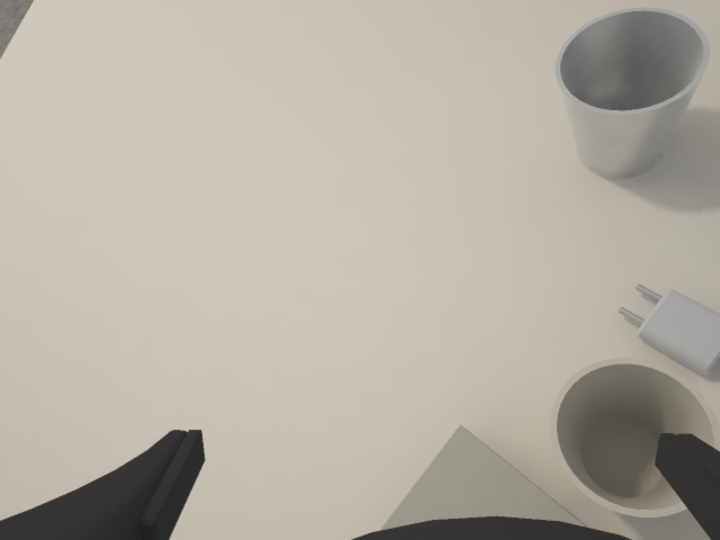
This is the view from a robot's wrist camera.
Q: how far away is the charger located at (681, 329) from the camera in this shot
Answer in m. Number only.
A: 0.324
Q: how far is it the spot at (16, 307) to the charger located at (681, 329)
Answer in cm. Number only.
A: 59.3
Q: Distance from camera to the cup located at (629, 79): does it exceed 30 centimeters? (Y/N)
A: Y
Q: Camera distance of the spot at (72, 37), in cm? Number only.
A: 76.3
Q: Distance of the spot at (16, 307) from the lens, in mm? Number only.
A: 563
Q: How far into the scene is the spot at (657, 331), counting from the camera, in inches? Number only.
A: 12.9
